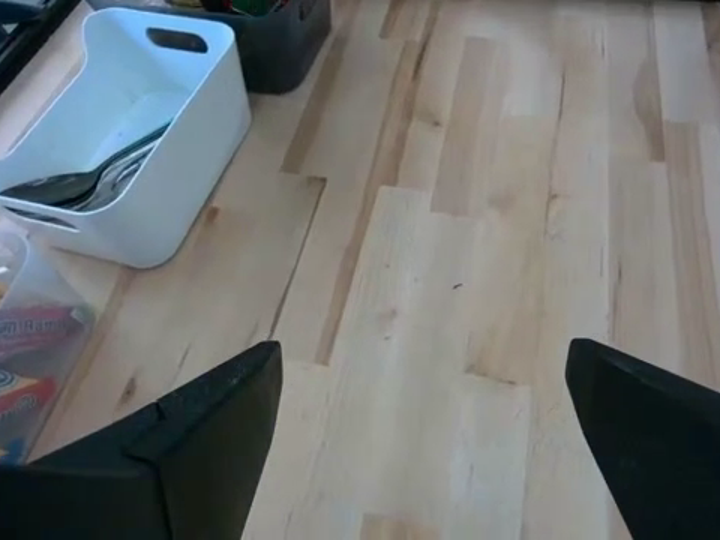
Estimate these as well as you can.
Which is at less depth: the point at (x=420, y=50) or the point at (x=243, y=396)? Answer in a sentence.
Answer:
Of the point at (x=420, y=50) and the point at (x=243, y=396), the shallower in depth is the point at (x=243, y=396).
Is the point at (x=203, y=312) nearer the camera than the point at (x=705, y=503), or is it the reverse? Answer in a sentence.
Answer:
In the comparison between the point at (x=203, y=312) and the point at (x=705, y=503), the closer to the camera is the point at (x=705, y=503).
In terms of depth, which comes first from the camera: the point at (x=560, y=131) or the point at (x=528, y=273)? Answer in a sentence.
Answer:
Looking at the point at (x=560, y=131) and the point at (x=528, y=273), the camera sits closer to the point at (x=528, y=273).
